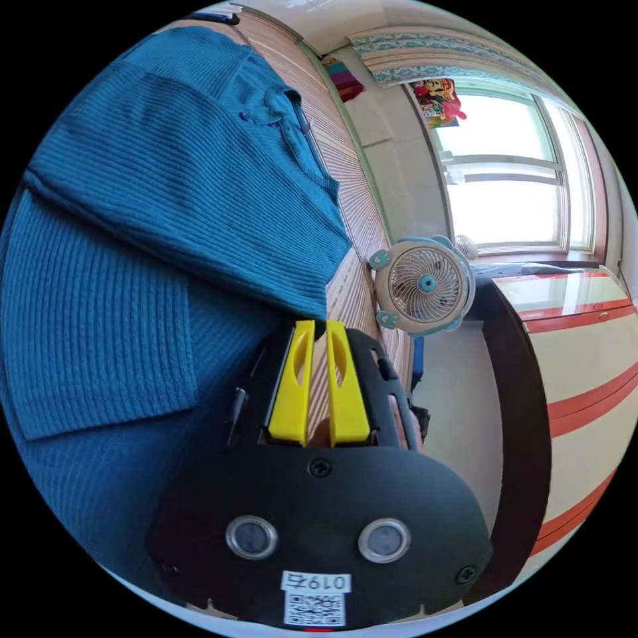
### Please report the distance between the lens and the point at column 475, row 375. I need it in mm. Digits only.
1599

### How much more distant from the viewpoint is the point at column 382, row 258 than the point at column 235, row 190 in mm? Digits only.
576

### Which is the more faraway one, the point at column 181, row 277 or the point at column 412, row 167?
point at column 412, row 167

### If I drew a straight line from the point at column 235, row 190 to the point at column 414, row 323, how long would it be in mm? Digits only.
777

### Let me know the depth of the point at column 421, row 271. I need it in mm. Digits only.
731

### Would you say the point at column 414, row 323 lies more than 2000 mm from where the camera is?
no

